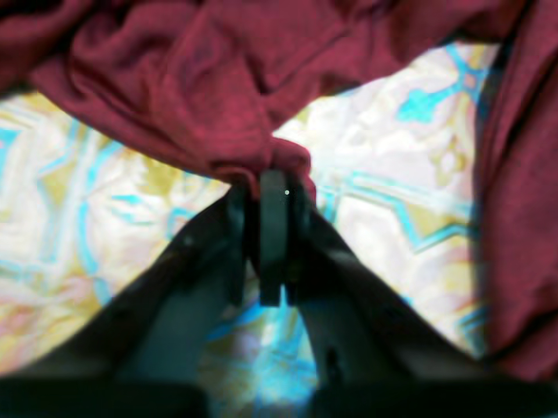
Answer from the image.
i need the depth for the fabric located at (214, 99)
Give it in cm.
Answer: 12.0 centimetres
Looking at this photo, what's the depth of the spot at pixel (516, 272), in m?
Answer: 0.120 metres
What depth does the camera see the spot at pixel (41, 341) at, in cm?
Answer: 12.3 centimetres
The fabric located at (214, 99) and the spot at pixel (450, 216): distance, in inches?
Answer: 3.9 inches
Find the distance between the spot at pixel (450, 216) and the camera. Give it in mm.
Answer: 121 millimetres
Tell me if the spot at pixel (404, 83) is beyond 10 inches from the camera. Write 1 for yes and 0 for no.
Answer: 0
